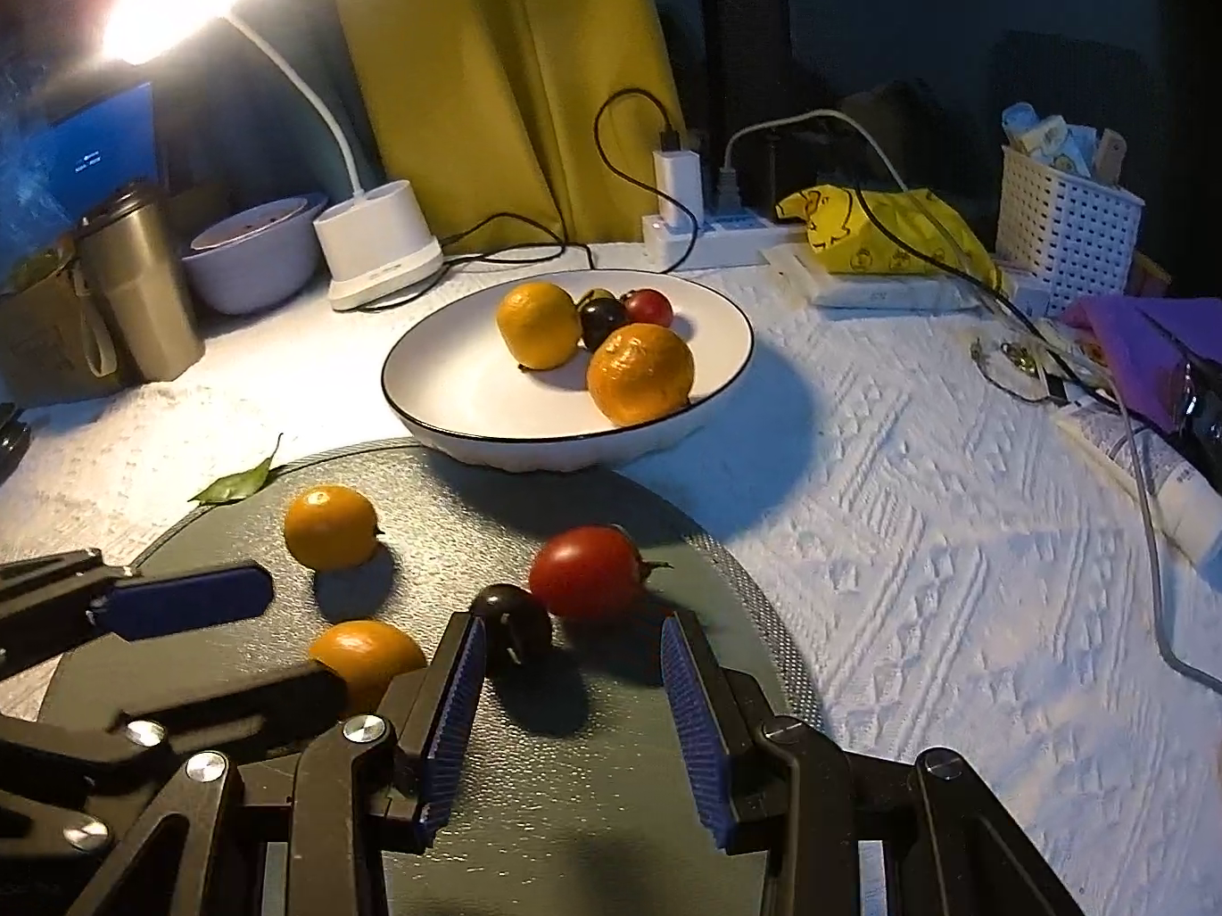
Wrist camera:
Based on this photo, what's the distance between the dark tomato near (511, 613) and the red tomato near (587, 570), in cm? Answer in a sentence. From the dark tomato near (511, 613) to the red tomato near (587, 570) it is 2.5cm.
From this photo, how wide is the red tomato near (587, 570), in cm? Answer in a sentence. The real width of the red tomato near (587, 570) is roughly 3.2cm.
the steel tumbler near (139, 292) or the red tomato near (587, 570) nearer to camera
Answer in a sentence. Of the steel tumbler near (139, 292) and the red tomato near (587, 570), the camera is closer to the red tomato.
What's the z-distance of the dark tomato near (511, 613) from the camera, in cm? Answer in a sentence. The dark tomato near (511, 613) sits 15.0cm from the camera.
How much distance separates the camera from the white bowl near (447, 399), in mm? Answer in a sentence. The range from the camera to the white bowl near (447, 399) is 266mm.
